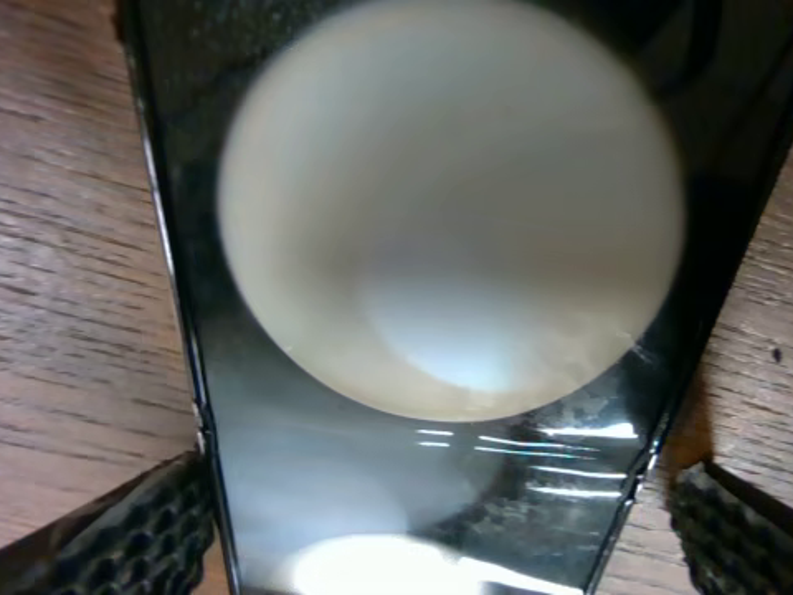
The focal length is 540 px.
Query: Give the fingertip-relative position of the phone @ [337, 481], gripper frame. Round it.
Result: Expressed in the hand's own frame, the displacement to the phone @ [337, 481] is 2 centimetres to the left, 0 centimetres up and 0 centimetres back.
